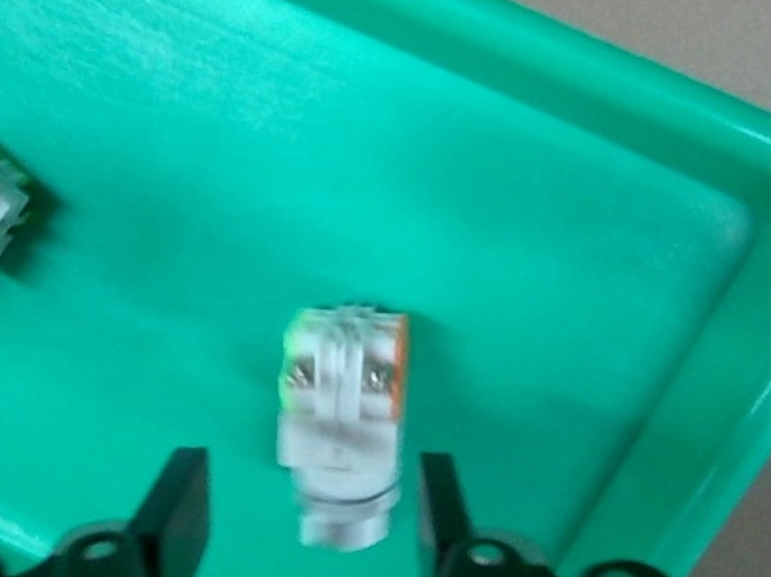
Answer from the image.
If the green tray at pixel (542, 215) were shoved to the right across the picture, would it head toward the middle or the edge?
the edge
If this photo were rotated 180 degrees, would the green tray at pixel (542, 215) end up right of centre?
no
